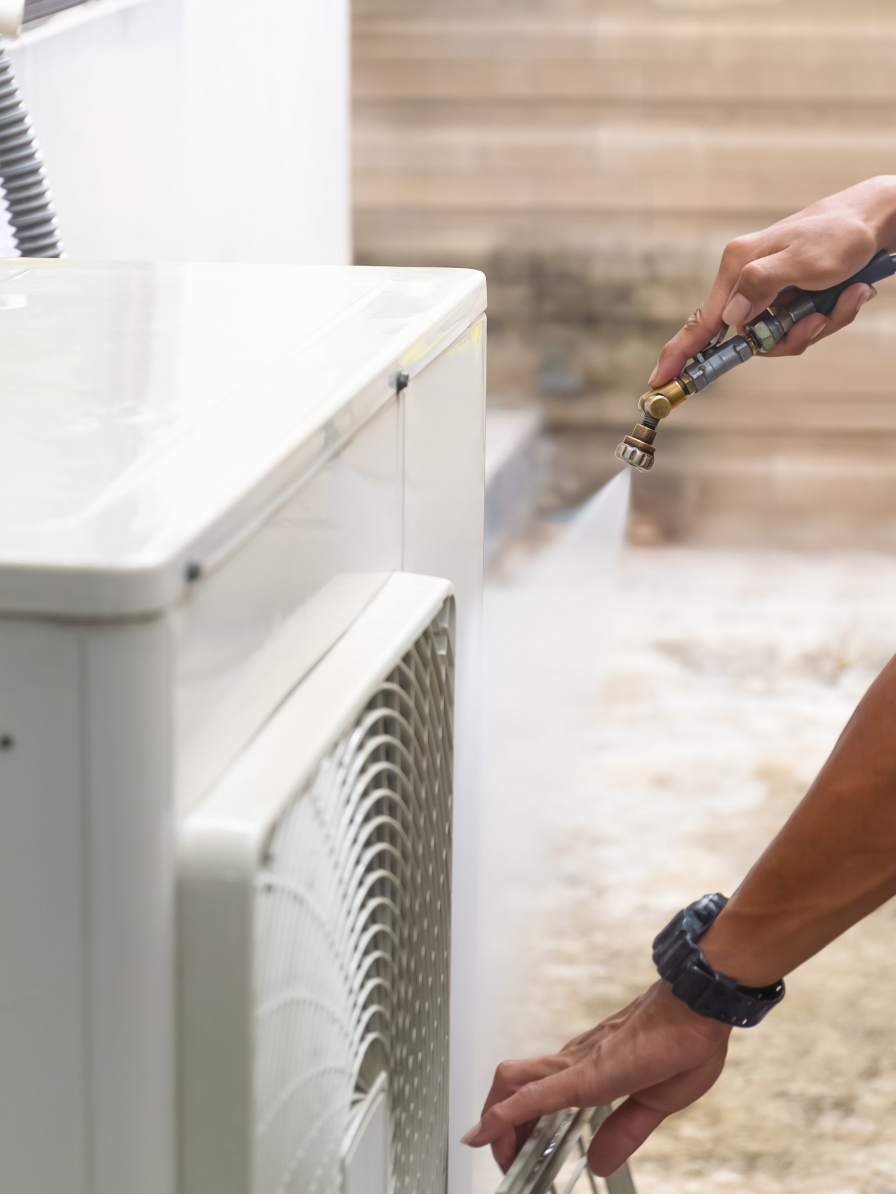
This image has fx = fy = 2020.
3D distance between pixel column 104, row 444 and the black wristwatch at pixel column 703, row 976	43.6 cm
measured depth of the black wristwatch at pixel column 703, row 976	105.5 cm
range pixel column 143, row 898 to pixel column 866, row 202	70.7 cm
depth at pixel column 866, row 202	125.4 cm
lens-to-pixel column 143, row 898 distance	77.8 cm
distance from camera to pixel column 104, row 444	84.4 cm
